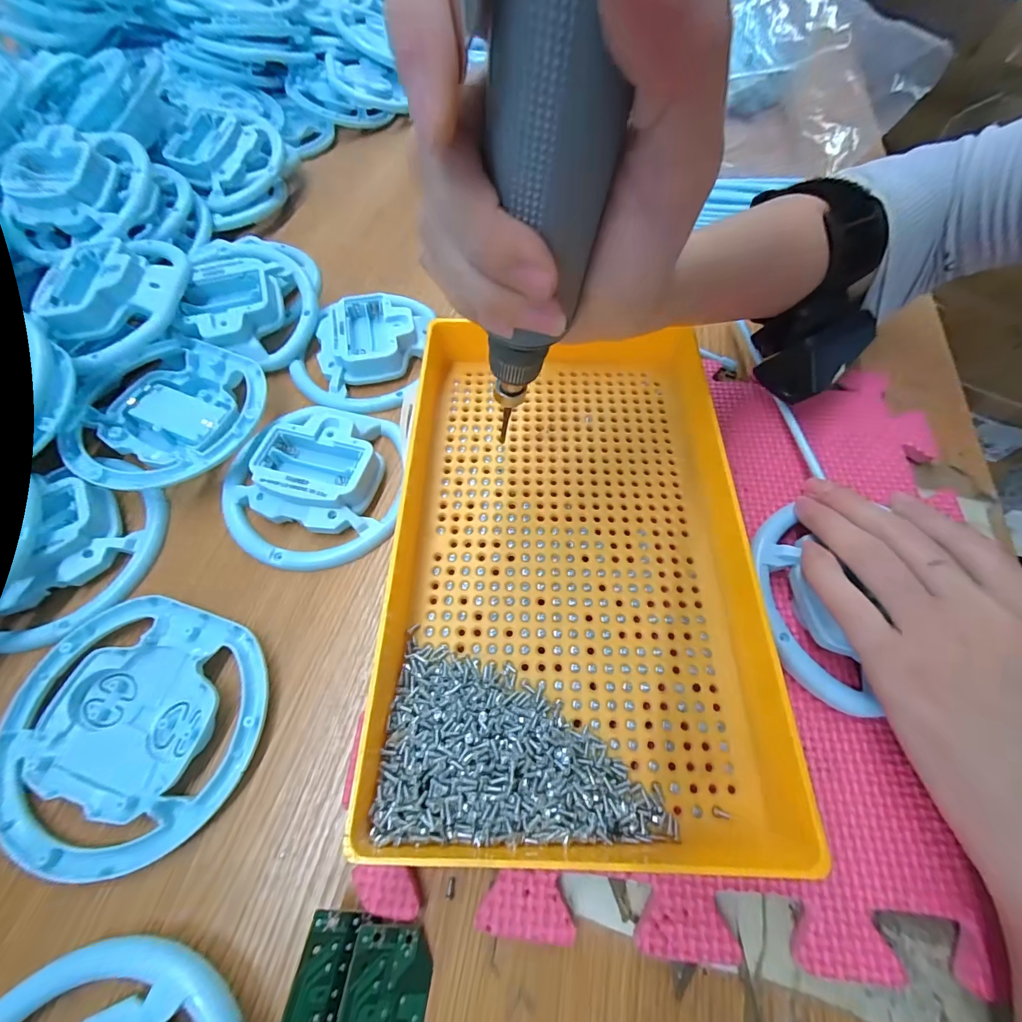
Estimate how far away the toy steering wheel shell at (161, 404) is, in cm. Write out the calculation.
Endpoints: (72, 473), (256, 363)
Real span ≈ 12.3 cm
Span in the image = √((256 - 72)² + (473 - 363)²) = 214 px
Focal length ≈ 430 px
Distance = focal length × real span / span in the image = 430 × 12.3 / 214 = 24.7 cm
